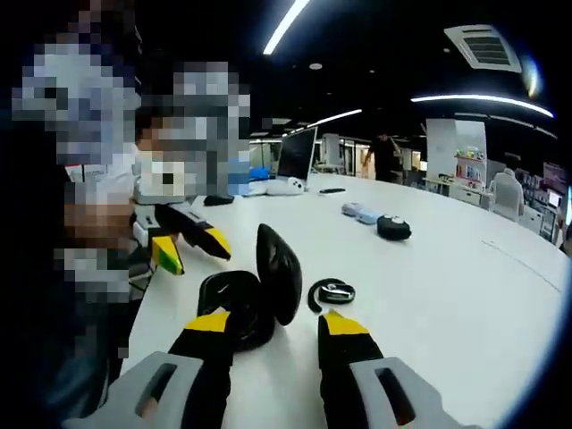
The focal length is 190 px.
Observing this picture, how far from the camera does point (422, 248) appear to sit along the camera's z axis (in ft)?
0.762

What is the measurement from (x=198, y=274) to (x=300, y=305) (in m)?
0.124

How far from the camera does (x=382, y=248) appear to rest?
0.250m

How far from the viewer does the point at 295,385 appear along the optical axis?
0.274 ft

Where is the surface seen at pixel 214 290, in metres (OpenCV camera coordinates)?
(-0.057, 0.058, 0.154)

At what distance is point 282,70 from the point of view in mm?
2522

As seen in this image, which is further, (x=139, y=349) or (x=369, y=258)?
(x=369, y=258)

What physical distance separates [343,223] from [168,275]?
31.2cm

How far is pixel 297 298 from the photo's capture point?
109 mm

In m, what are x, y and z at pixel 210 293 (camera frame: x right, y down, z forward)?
(-0.060, 0.059, 0.150)

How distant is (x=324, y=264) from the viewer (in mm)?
220

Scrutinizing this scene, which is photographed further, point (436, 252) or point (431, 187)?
point (431, 187)

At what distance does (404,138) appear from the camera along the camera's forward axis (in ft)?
13.919

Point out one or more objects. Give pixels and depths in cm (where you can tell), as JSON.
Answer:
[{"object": "white table", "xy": [447, 268]}, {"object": "black ear-hook earbud", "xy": [330, 292], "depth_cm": 15.8}, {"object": "small black case", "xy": [394, 229], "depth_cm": 25.9}, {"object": "black earbud case", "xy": [250, 295], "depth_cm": 14.9}]

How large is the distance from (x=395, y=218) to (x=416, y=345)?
22.8 centimetres

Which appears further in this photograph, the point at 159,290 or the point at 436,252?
the point at 436,252

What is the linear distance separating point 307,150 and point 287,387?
0.748 meters

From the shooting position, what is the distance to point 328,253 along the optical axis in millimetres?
246
